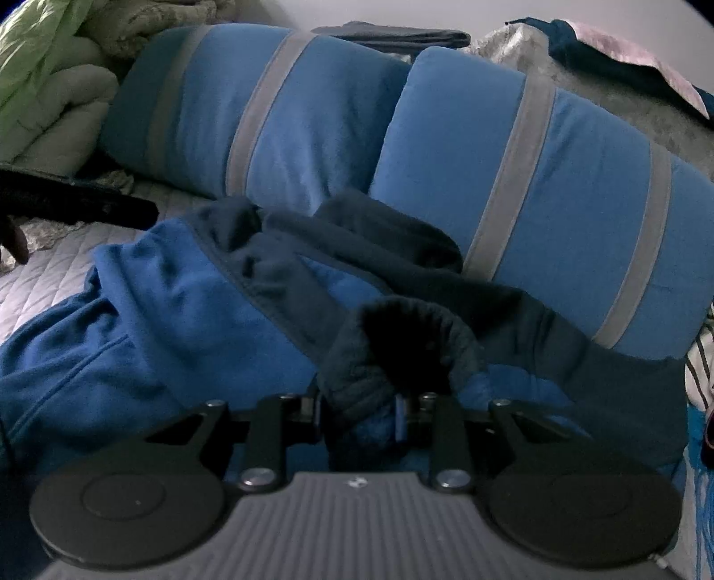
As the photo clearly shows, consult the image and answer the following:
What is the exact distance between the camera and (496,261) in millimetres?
398

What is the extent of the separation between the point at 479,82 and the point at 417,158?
0.529 ft

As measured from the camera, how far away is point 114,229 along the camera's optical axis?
14.13 inches

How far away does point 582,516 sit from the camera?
3.8cm

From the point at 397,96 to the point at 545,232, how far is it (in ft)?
0.956

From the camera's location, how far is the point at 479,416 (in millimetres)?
88

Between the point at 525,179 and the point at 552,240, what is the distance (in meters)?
0.085

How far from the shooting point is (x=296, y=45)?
42.1 cm

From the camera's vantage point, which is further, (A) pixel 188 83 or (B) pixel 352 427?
(A) pixel 188 83

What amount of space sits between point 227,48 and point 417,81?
35.5 cm

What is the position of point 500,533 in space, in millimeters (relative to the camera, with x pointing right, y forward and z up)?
(23, 40, -36)

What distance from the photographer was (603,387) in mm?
304

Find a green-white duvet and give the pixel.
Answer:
(45, 89)

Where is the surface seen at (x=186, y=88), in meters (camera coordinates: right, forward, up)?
(-0.317, 0.456, 0.404)

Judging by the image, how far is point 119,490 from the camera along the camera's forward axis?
4.3cm

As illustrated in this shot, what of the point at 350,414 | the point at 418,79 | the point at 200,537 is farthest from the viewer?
the point at 418,79

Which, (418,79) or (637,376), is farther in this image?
(418,79)

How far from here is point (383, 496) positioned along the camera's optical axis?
0.052m
